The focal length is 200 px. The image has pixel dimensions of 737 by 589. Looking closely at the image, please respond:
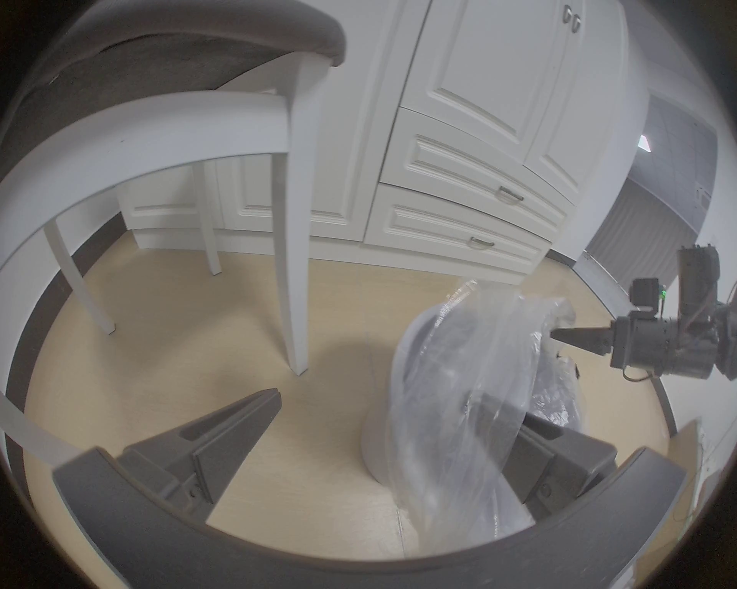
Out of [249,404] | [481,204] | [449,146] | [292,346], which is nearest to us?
[249,404]

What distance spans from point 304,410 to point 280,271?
249mm

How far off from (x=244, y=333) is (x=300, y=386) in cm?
16.8

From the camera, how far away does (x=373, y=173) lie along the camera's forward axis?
433mm

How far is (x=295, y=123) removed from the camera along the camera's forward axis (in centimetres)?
10.0

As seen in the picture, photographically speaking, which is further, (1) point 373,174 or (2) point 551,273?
(2) point 551,273

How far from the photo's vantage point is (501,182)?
45.7 cm

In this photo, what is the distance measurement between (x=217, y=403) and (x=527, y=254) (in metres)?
1.060

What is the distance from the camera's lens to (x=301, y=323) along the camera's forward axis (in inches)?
9.87

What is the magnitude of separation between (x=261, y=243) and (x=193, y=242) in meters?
0.235

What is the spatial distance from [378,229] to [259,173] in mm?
342

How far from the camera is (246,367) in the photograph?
0.327 meters

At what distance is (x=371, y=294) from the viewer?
551 millimetres

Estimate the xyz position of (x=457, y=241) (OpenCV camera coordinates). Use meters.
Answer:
(0.290, -0.176, 0.605)

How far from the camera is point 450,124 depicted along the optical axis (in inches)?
13.88

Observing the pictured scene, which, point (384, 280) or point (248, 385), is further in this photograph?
point (384, 280)

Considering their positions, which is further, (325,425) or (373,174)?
(373,174)

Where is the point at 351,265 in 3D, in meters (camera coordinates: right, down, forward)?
(-0.055, -0.093, 0.622)

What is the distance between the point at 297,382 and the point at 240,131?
364 mm

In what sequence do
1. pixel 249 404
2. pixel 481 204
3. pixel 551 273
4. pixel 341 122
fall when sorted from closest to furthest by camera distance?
pixel 249 404 → pixel 341 122 → pixel 481 204 → pixel 551 273

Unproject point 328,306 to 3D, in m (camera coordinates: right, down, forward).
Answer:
(-0.099, 0.027, 0.486)

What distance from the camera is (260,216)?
46.6 centimetres

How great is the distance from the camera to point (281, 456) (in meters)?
0.240
